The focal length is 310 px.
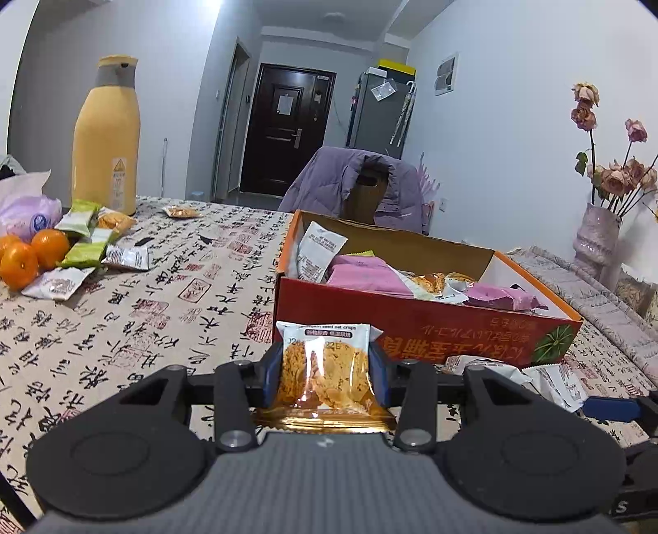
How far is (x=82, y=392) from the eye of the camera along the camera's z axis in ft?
0.486

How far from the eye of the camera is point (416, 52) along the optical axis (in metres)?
2.635

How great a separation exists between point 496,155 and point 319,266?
1.486 meters

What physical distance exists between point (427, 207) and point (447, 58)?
1278 millimetres

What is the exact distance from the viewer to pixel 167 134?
2.237 meters

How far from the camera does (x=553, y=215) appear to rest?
0.917 metres

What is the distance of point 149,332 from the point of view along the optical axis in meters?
0.226

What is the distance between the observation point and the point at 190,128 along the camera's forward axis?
2254mm

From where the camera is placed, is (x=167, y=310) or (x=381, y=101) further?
(x=381, y=101)

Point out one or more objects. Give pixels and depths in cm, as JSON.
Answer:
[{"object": "oat crisp packet", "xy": [325, 369], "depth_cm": 12.9}, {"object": "white packet", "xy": [318, 250], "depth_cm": 29.5}, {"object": "red cardboard box", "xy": [411, 324], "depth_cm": 23.2}, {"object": "tall yellow bottle", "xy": [105, 143], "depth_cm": 38.5}]

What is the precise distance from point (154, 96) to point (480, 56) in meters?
2.586

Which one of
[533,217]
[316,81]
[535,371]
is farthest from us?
[316,81]

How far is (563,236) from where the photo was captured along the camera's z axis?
2.817 ft

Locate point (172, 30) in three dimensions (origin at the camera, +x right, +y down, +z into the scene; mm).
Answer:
(-1373, -2170, 1824)

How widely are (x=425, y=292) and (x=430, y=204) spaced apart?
6.619 ft

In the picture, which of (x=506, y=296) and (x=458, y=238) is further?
(x=458, y=238)

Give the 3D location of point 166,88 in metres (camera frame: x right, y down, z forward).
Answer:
(-1.401, -1.619, 2.061)

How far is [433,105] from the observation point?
214.8 cm
